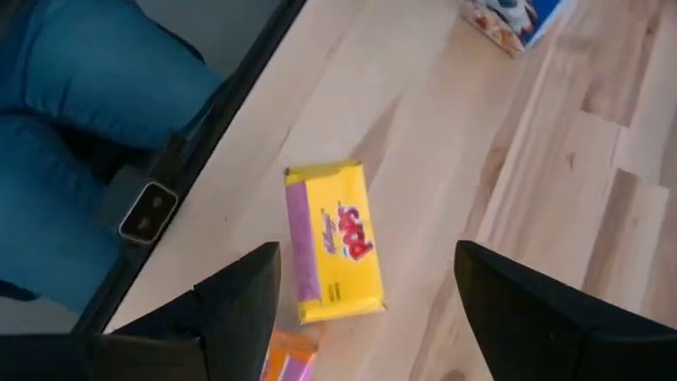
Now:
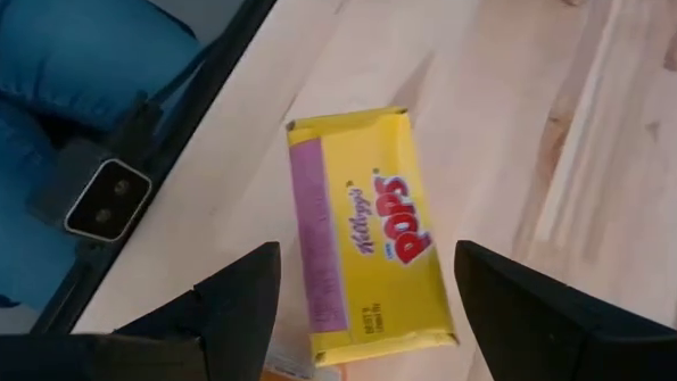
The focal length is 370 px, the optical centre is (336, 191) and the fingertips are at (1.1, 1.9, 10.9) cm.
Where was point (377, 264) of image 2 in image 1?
[338, 260]
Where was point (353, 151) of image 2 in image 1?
[325, 190]
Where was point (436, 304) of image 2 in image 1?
[374, 284]
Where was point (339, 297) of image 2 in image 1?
[315, 279]
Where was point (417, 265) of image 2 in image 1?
[362, 261]
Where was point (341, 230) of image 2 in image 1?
[317, 239]
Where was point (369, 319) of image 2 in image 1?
[332, 292]
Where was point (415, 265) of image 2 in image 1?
[362, 261]
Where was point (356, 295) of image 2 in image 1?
[325, 277]
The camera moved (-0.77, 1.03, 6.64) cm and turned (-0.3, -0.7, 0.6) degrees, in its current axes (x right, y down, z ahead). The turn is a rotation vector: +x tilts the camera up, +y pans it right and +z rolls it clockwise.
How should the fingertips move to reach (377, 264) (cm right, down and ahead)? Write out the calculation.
Same point in image 1: (338, 260)
Lens distortion: small
With the camera's turn undone = (338, 260) rotated by (0.3, 0.7, -0.6) degrees = (343, 258)
Parallax in x = 343 - 377 = -34 px
Pixels from centre = 343 - 336 = 7 px
Depth = (focal length * move right - pixels from centre * move ahead) / parallax = (370 * (-0.77) - 7 * 6.64) / (-34) = (-284.9 - 46.48) / (-34) = -331.38 / (-34) = 9.7 cm
Right of the camera = (x - centre x) * depth / focal length = (377 - 336) * 9.7 / 370 = 1.1 cm
Down from the camera = (y - centre y) * depth / focal length = (264 - 191) * 9.7 / 370 = 1.9 cm
From the fingertips = (right, down, depth) - fingertips = (1.1, 1.9, 9.7) - (1.1, 1.9, 10.9) = (0.0, 0.0, -1.2) cm
Is that point where the fingertips would close? yes
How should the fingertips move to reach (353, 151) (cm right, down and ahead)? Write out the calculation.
Same point in image 1: (325, 190)
Lens distortion: small
With the camera's turn undone = (325, 190) rotated by (0.3, 0.7, -0.6) degrees = (330, 188)
Parallax in y = 188 - 151 = 37 px
Pixels from centre = 188 - 191 = -3 px
Depth = (focal length * move down - pixels from centre * move ahead) / parallax = (370 * 1.03 - (-3) * 6.64) / 37 = (381.1 - (-19.92)) / 37 = 401.02 / 37 = 10.8 cm
Right of the camera = (x - centre x) * depth / focal length = (353 - 336) * 10.8 / 370 = 0.5 cm
Down from the camera = (y - centre y) * depth / focal length = (151 - 191) * 10.8 / 370 = -1.2 cm
From the fingertips = (right, down, depth) - fingertips = (0.5, -1.2, 10.8) - (1.1, 1.9, 10.9) = (-0.6, -3.1, -0.1) cm
Is that point where the fingertips would close? no
